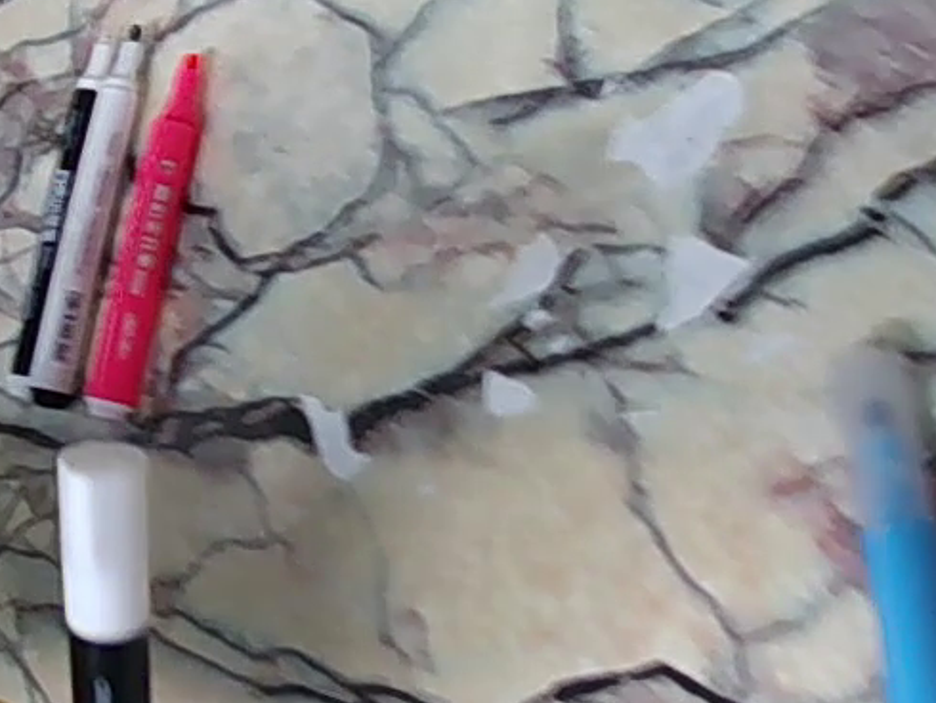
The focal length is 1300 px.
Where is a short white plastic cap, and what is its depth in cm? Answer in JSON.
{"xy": [102, 480], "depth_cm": 21.2}
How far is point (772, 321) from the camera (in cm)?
25.9
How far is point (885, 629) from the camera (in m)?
0.213
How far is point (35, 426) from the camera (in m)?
0.448
